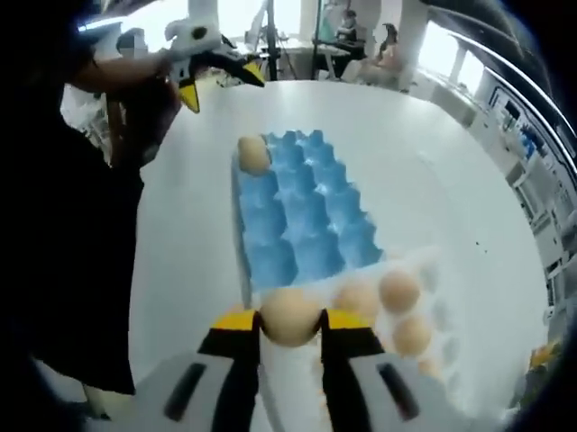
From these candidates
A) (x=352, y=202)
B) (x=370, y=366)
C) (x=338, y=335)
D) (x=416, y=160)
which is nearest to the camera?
(x=370, y=366)

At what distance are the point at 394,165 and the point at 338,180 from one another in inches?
6.04

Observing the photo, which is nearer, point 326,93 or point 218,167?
point 218,167

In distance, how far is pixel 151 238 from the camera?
221mm

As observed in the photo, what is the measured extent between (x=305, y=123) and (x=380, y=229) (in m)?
0.270

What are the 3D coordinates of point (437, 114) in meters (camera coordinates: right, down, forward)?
(0.627, -0.458, 0.528)

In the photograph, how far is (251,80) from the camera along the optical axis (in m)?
0.208

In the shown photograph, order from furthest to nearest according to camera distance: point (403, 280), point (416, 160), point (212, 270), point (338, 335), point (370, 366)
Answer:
point (416, 160) > point (212, 270) > point (403, 280) > point (338, 335) > point (370, 366)

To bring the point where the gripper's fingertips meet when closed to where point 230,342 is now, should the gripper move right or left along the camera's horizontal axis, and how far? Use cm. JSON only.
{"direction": "left", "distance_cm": 3.7}

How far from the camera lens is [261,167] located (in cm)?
22.9

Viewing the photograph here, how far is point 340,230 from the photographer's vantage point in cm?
19.6

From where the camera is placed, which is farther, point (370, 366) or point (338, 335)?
point (338, 335)

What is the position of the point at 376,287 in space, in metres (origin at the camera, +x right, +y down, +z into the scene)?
(0.083, 0.065, 0.164)

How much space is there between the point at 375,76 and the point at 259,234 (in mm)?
2325

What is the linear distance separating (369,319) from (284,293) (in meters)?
0.089

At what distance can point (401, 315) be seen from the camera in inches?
5.69

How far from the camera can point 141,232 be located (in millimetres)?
224

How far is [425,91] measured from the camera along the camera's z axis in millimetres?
1975

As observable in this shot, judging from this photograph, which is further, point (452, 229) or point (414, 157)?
point (414, 157)

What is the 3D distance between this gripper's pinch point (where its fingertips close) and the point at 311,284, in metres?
0.040

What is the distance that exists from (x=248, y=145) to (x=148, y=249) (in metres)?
0.210

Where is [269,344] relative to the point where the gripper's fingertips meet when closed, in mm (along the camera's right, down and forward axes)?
(-30, 52, 12)

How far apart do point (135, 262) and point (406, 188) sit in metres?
0.442

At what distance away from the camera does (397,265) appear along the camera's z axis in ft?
0.580

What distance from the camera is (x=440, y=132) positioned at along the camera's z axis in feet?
1.407

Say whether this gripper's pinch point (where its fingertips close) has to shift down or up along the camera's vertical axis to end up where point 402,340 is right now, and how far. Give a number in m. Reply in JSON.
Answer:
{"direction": "down", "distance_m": 0.057}

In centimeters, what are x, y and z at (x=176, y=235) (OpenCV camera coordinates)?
(-15.6, 1.9, 22.4)
